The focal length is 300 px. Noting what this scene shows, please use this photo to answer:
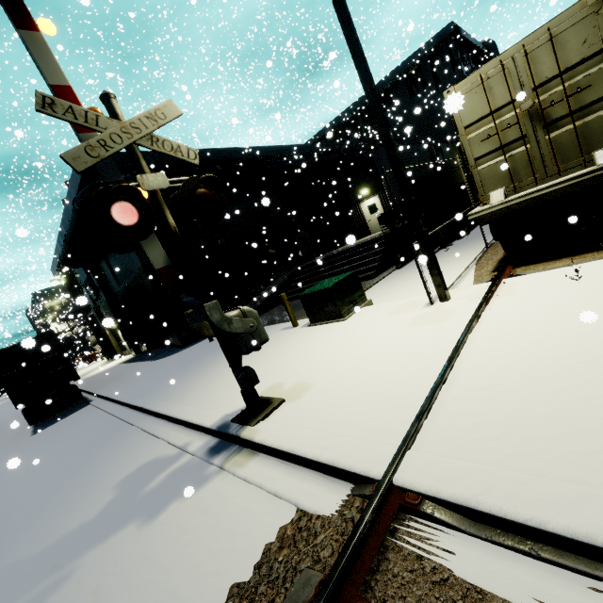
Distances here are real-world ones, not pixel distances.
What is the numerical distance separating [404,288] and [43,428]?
1541cm

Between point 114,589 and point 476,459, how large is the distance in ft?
12.2

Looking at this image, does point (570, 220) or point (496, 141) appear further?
point (496, 141)

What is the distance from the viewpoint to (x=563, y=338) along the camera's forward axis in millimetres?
3482

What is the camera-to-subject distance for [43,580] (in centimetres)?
359

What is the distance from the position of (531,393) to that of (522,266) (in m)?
5.04

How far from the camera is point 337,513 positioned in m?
2.71

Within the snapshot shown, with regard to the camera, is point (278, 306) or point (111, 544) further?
point (278, 306)

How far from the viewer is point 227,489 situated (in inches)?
150

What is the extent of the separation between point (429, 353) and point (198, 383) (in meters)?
6.15

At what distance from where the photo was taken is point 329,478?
317 centimetres

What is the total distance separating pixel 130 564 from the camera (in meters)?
3.26

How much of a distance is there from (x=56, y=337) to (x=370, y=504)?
15502 millimetres

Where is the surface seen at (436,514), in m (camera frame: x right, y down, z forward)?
(1.01, 1.60, 2.26)

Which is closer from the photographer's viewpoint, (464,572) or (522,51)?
(464,572)

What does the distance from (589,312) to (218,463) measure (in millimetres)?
4934

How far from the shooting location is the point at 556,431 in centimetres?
238

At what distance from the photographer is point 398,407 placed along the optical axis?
3.52 m

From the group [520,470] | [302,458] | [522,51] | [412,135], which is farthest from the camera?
[412,135]

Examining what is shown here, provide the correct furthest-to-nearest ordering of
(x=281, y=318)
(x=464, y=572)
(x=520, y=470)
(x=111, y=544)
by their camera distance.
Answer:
(x=281, y=318) > (x=111, y=544) > (x=520, y=470) > (x=464, y=572)

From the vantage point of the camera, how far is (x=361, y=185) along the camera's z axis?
21.5m

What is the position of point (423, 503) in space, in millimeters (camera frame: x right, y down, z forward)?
(958, 1587, 2367)

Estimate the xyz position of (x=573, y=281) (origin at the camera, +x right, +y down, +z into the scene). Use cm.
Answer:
(432, -32, 480)
